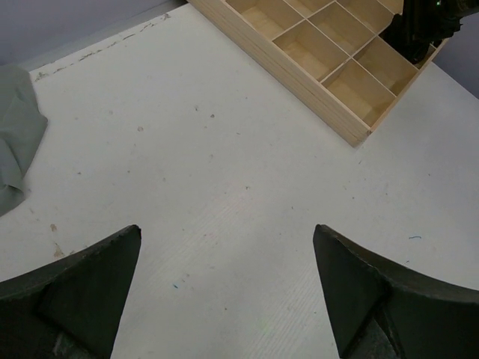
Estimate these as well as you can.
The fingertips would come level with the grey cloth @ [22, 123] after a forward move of 21.0 cm.
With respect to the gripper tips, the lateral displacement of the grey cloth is 26.2 cm to the left.
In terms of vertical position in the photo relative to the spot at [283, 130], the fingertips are further down.
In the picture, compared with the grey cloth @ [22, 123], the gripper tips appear lower.
